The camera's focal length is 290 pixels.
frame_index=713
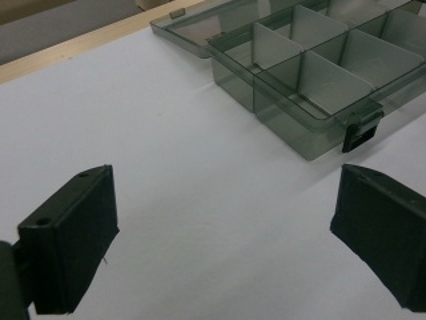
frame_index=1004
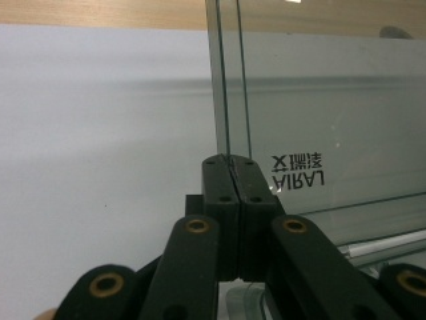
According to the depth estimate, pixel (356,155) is 8 inches from the camera.
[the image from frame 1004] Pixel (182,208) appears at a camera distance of 6 inches.
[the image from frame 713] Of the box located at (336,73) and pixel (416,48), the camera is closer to the box located at (336,73).
